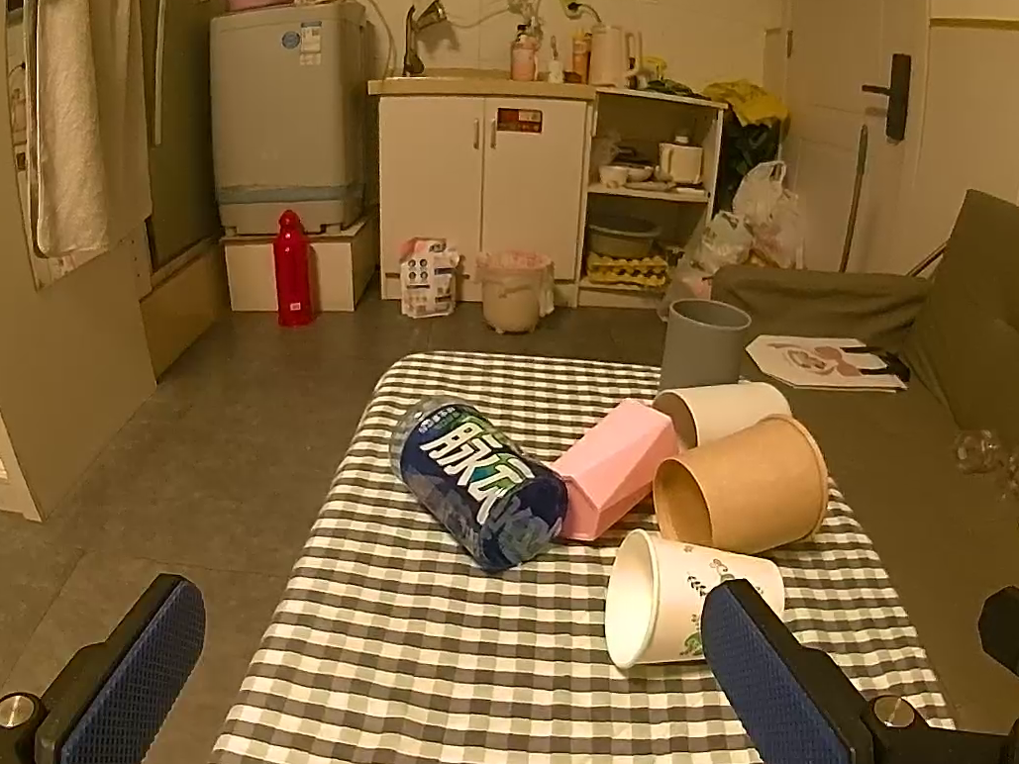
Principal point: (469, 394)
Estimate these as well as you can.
**Question:** If the camera's axes are x right, y up, z backward, what are the coordinates of the white cup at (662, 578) relative to the camera, in m?
**Answer:** [0.099, -0.079, -0.267]

**Question:** Give the blue bottle's coordinates in the camera frame, in m, with axes x right, y up, z backward.
**Answer:** [0.029, -0.053, -0.330]

